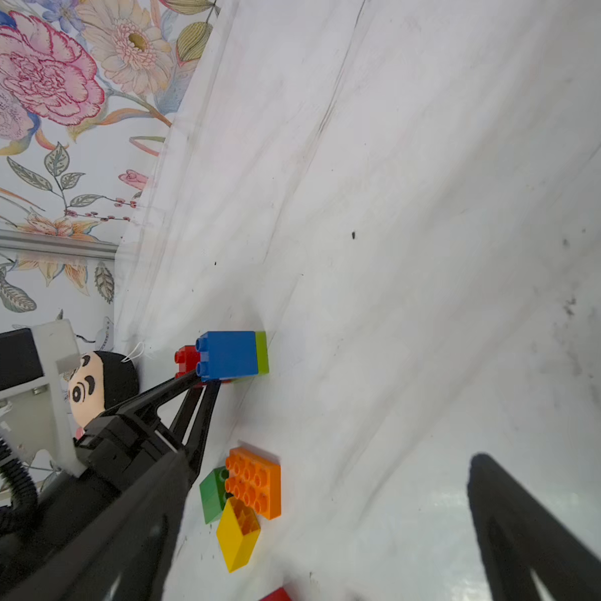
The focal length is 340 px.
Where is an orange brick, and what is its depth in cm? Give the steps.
Location: (252, 483)
Endpoints: (244, 504), (267, 459)
Span in pixels = sqrt((267 - 244)^2 + (504 - 459)^2) = 51 px
Physical span: about 3.9 cm
Distance from the camera = focal length * physical span / span in pixels = 340 * 3.9 / 51 = 26.0 cm
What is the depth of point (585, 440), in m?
0.11
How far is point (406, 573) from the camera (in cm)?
16.0
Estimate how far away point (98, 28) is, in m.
0.42
